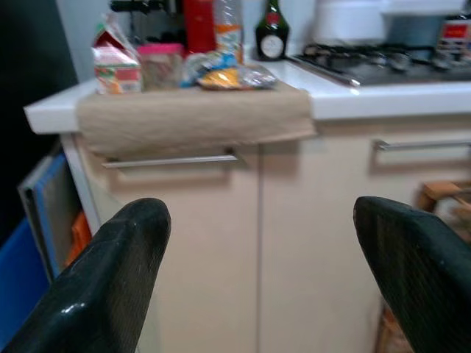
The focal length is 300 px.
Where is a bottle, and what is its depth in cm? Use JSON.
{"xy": [272, 32], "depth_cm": 79.9}
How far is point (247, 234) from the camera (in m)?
0.554
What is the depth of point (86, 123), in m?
0.407
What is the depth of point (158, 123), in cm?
41.3
